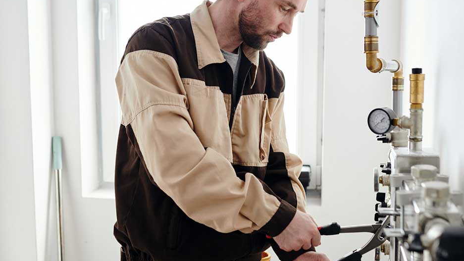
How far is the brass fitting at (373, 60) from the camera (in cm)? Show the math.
Edges: (374, 51), (374, 73)
Physical span ~ 5.3 cm
Span in pixels = 73 - 51 = 22 px
Focal length ~ 520 px
Depth = focal length * physical span / span in pixels = 520 * 5.3 / 22 = 125.3 cm
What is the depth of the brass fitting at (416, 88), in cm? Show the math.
Edges: (417, 67), (417, 108)
Physical span ~ 8.4 cm
Span in pixels = 108 - 67 = 41 px
Depth = focal length * physical span / span in pixels = 520 * 8.4 / 41 = 106.5 cm
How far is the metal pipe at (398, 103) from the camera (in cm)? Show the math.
Edges: (398, 90), (397, 117)
Physical span ~ 6.6 cm
Span in pixels = sqrt((398 - 397)**2 + (117 - 90)**2) = 27 px
Depth = focal length * physical span / span in pixels = 520 * 6.6 / 27 = 127.1 cm
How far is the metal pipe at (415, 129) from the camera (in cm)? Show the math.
Edges: (416, 109), (415, 151)
Physical span ~ 8.6 cm
Span in pixels = sqrt((416 - 415)**2 + (151 - 109)**2) = 42 px
Depth = focal length * physical span / span in pixels = 520 * 8.6 / 42 = 106.5 cm
